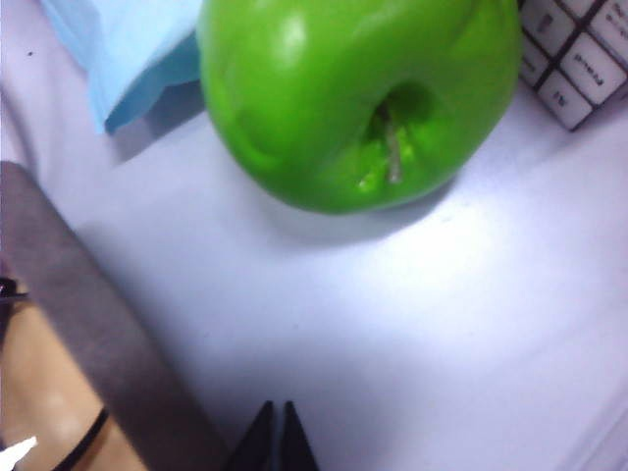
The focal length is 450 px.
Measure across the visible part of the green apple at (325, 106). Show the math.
Actual size ≈ 7.1 cm
Edges: (207, 106), (506, 106)
Size in pixels = 506 − 207 = 299 px
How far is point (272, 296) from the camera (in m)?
0.150
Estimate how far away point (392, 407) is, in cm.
13.9
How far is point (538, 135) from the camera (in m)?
0.147
